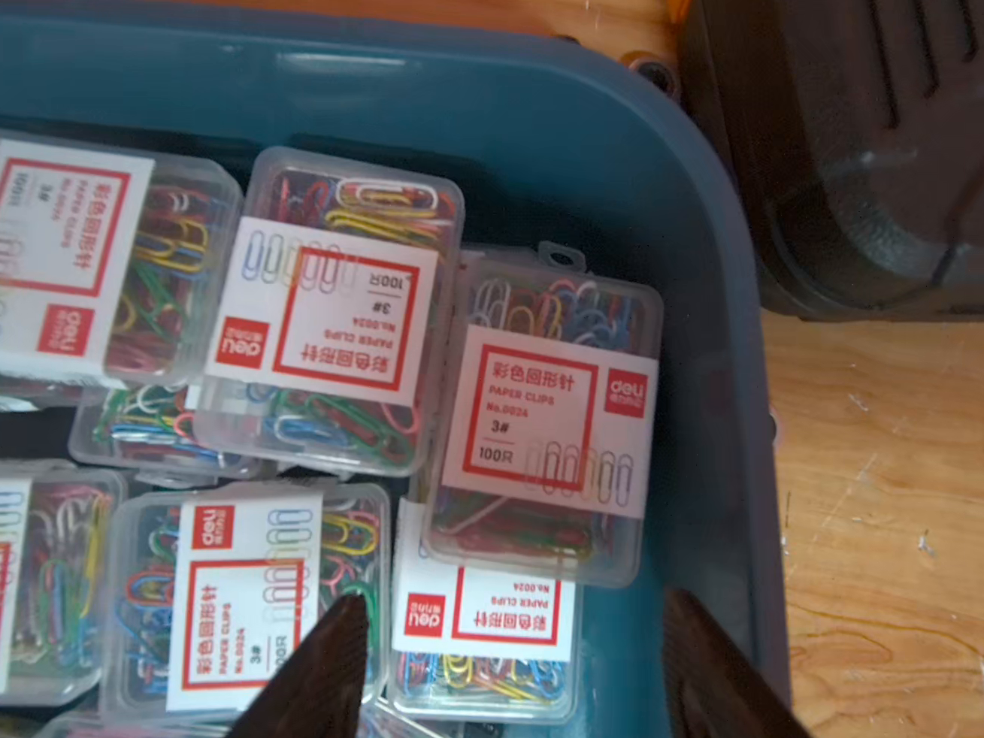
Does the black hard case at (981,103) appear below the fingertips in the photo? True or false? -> false
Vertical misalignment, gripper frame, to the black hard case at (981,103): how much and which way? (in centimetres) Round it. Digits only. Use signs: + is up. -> 8
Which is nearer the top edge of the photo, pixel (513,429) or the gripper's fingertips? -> pixel (513,429)
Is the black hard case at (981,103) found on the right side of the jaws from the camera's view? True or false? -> true
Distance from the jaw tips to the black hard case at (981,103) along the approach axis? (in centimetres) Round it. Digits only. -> 7
